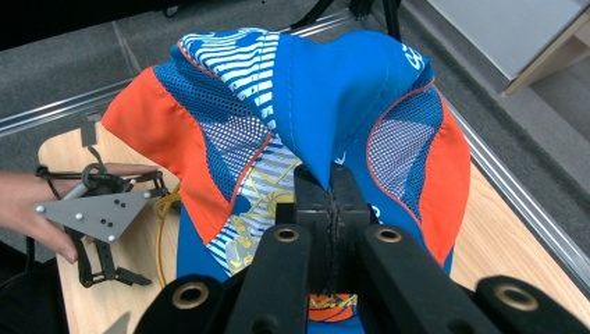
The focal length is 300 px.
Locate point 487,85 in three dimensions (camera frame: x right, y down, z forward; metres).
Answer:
(0.885, -0.371, 1.375)

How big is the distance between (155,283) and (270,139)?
337mm

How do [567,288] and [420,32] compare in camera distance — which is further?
[420,32]

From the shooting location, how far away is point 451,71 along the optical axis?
140.6cm

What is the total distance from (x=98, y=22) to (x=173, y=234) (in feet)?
4.17

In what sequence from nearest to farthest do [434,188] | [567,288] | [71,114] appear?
[434,188] < [567,288] < [71,114]

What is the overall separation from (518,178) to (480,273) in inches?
39.24

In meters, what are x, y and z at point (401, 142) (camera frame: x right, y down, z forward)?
(0.049, -0.011, 0.138)

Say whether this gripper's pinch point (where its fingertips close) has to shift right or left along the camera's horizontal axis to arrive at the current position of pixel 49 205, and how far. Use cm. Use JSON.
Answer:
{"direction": "left", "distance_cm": 22.0}

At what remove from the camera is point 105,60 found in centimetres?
129.6

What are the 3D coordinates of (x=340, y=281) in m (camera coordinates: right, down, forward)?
(0.012, 0.032, 0.083)

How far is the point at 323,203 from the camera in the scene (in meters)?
0.09

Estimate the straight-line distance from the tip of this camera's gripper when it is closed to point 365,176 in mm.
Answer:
33

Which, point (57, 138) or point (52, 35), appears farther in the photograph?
point (52, 35)

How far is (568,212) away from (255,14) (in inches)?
61.83

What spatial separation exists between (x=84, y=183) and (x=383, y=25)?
156.4 centimetres

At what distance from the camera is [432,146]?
0.14 metres

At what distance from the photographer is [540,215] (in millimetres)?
1086

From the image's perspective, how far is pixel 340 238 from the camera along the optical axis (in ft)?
0.26

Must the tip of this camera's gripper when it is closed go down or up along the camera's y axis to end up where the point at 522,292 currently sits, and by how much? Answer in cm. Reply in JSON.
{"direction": "down", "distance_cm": 1.6}

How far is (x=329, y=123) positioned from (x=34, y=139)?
142.9 centimetres

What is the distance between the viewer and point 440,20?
4.815ft

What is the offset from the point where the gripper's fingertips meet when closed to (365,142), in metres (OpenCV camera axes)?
(0.023, -0.017, 0.023)

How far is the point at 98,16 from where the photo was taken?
1.23 metres

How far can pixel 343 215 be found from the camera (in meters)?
0.08

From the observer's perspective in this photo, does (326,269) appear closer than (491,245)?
Yes

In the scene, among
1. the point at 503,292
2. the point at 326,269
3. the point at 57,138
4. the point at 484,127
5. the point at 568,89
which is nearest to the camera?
the point at 503,292
